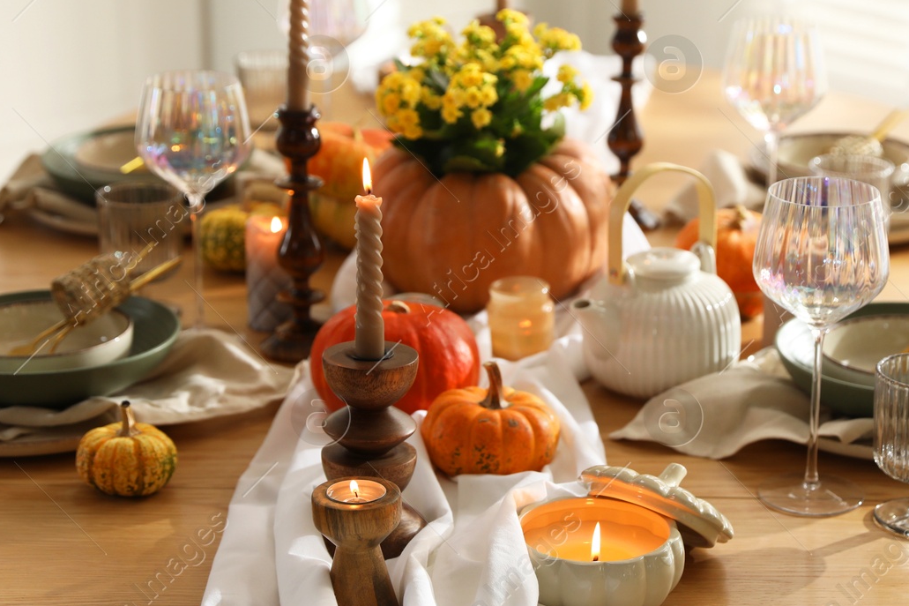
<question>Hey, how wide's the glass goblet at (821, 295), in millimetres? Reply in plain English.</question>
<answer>From the image, the width of the glass goblet at (821, 295) is estimated at 83 millimetres.</answer>
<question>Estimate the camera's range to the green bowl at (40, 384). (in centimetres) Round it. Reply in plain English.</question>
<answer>The camera sees the green bowl at (40, 384) at a depth of 155 centimetres.</answer>
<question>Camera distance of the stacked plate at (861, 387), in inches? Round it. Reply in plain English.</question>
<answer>The distance from the camera to the stacked plate at (861, 387) is 61 inches.</answer>
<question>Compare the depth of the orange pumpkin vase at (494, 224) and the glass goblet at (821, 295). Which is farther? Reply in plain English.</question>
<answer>Given the orange pumpkin vase at (494, 224) and the glass goblet at (821, 295), the farther one from the lens is the orange pumpkin vase.</answer>
